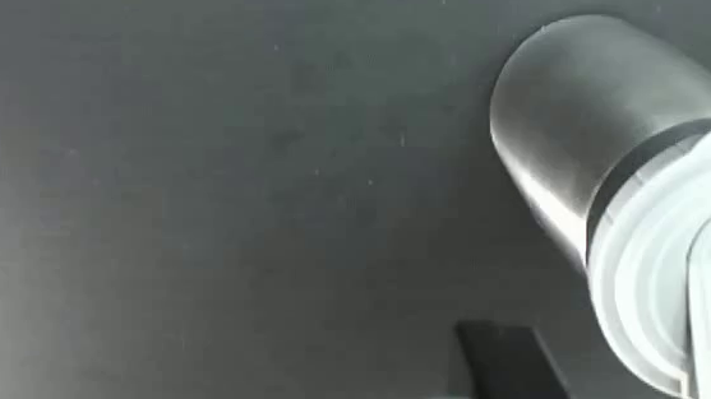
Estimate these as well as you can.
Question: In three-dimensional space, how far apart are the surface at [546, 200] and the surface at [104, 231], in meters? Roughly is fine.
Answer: 0.27

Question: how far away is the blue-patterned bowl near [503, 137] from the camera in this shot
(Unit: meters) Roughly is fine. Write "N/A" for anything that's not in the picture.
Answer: N/A

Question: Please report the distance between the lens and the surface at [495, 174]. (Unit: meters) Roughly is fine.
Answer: 0.52

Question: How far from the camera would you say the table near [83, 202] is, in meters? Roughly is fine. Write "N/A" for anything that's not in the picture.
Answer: 0.53

